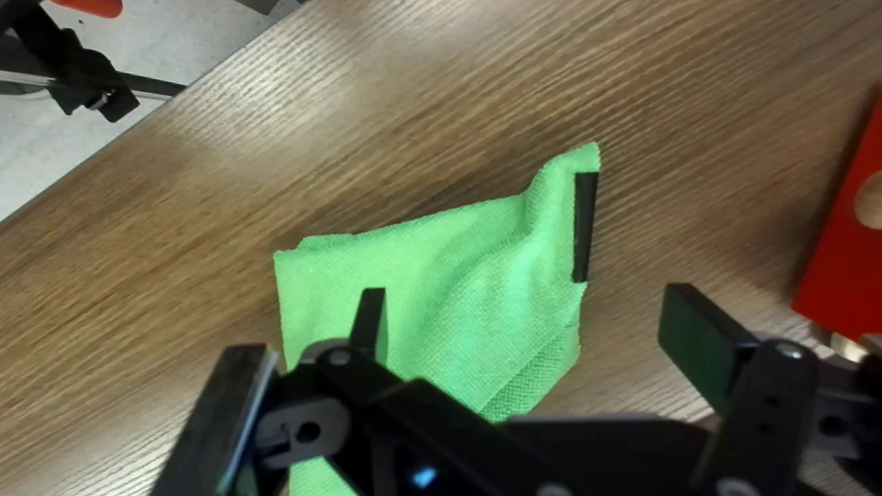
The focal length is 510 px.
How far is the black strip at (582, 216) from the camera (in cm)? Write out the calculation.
Actual size ≈ 5.3 cm
Edges: (577, 283), (587, 172)
Apparent size = √((587 - 577)² + (283 - 172)²) = 111 px
Depth = focal length · actual size / apparent size = 510 · 5.3 / 111 = 24.4 cm
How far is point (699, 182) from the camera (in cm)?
24.2
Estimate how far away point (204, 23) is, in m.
0.909
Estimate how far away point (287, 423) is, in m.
0.102
